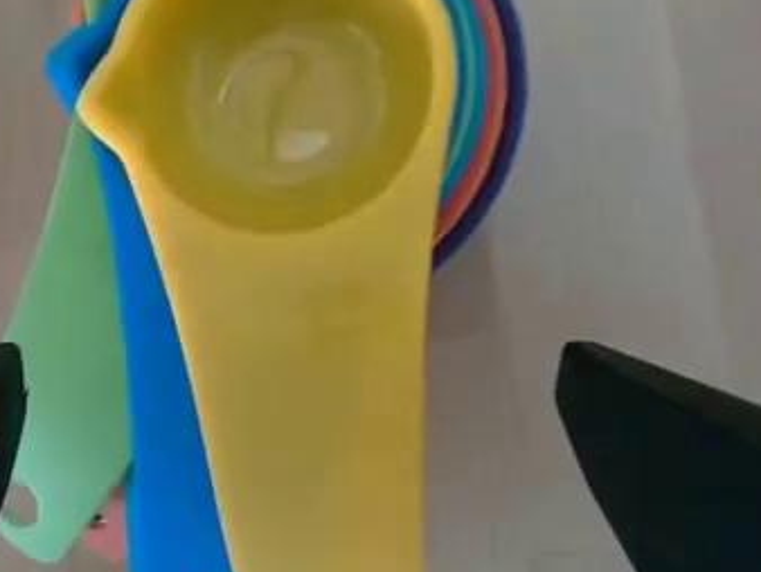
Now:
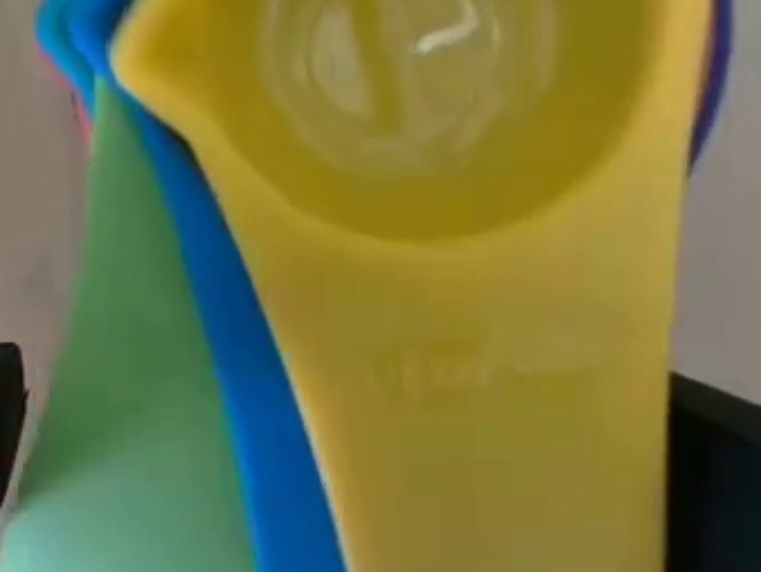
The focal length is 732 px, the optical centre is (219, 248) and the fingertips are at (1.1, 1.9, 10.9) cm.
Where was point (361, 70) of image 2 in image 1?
[261, 115]
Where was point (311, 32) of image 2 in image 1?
[228, 88]
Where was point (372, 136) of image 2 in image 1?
[263, 157]
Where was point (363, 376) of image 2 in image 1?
[214, 327]
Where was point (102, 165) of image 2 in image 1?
[67, 173]
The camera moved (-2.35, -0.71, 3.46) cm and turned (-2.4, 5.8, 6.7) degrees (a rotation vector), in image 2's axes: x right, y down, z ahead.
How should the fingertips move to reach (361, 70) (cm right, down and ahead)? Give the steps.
In image 1: (261, 115)
Lens distortion: small
Corrected for the turn = (261, 115) rotated by (2.4, -5.8, -6.7) degrees = (169, 83)
Parallax in x = 169 - 361 = -192 px
Pixels from centre = 169 - 219 = -50 px
Depth = (focal length * move right - pixels from centre * move ahead) / parallax = (732 * (-2.35) - (-50) * 3.46) / (-192) = (-1720.2 - (-173)) / (-192) = -1547.2 / (-192) = 8.1 cm
Right of the camera = (x - centre x) * depth / focal length = (361 - 219) * 8.1 / 732 = 1.6 cm
Down from the camera = (y - centre y) * depth / focal length = (70 - 248) * 8.1 / 732 = -2.0 cm
Offset = (right, down, depth) - fingertips = (1.6, -2.0, 8.1) - (1.1, 1.9, 10.9) = (0.5, -3.9, -2.8) cm
Between the fingers? no
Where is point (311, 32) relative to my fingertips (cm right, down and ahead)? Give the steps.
In image 1: (228, 88)
Lens distortion: small
Corrected for the turn = (228, 88) rotated by (2.4, -5.8, -6.7) degrees = (133, 59)
Parallax in x = 133 - 311 = -178 px
Pixels from centre = 133 - 219 = -86 px
Depth = (focal length * move right - pixels from centre * move ahead) / parallax = (732 * (-2.35) - (-86) * 3.46) / (-178) = (-1720.2 - (-297.56)) / (-178) = -1422.64 / (-178) = 8.0 cm
Right of the camera = (x - centre x) * depth / focal length = (311 - 219) * 8.0 / 732 = 1.0 cm
Down from the camera = (y - centre y) * depth / focal length = (32 - 248) * 8.0 / 732 = -2.4 cm
Offset = (right, down, depth) - fingertips = (1.0, -2.4, 8.0) - (1.1, 1.9, 10.9) = (-0.1, -4.3, -2.9) cm
Between the fingers? no
